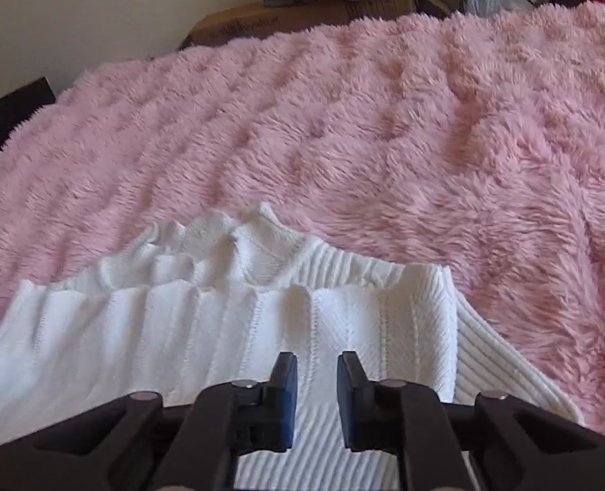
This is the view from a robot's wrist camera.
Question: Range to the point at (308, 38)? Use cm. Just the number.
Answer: 58.8

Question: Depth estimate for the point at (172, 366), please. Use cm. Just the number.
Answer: 24.1

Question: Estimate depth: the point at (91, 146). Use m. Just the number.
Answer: 0.488

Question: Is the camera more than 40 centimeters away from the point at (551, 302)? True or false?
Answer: False

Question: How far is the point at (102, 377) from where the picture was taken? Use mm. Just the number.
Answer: 251

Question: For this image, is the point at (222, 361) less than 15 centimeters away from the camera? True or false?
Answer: False

